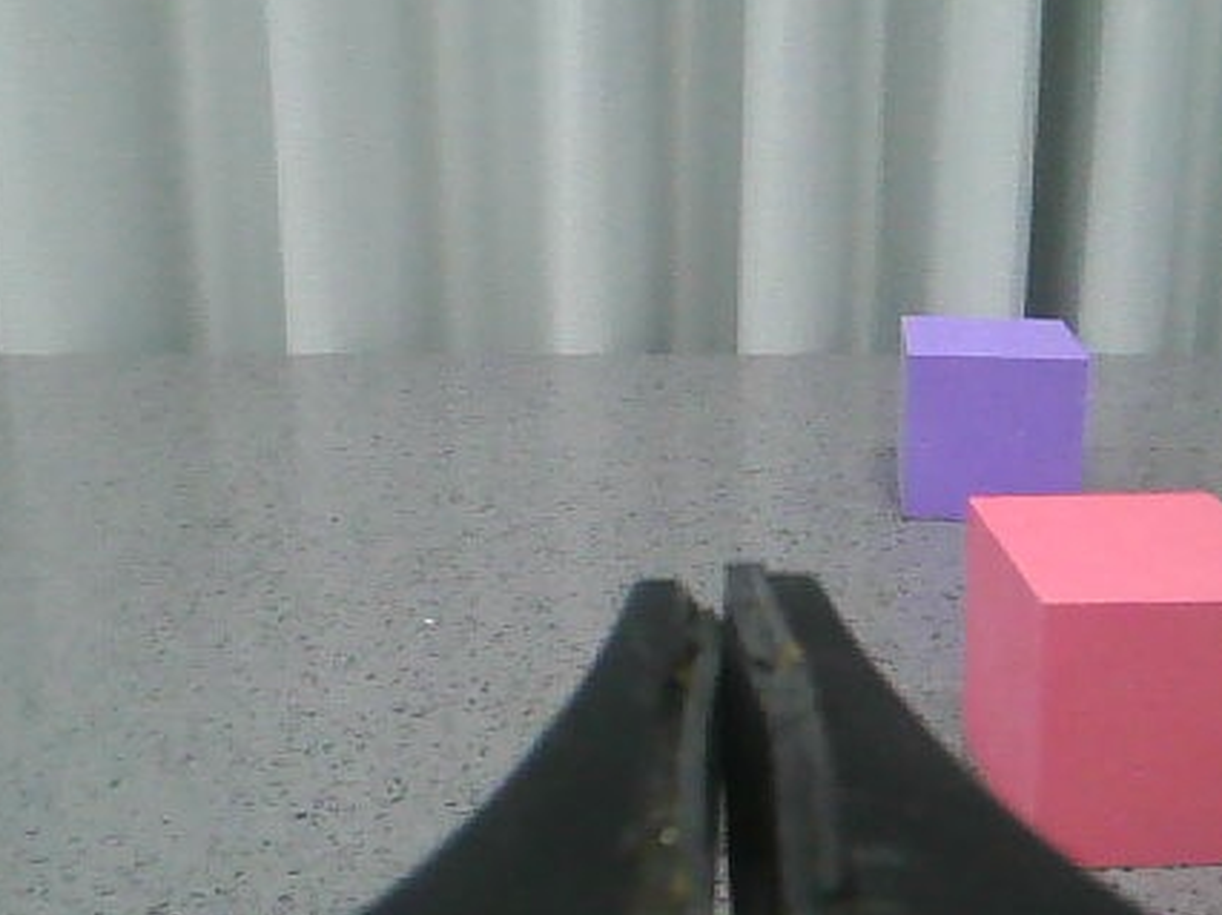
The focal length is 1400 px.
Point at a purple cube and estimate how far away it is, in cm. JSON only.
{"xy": [996, 385], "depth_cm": 47.7}
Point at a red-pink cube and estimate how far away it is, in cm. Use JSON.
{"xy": [1145, 672], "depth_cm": 28.6}
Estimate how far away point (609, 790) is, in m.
0.079
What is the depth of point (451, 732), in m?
0.351
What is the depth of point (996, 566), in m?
0.316
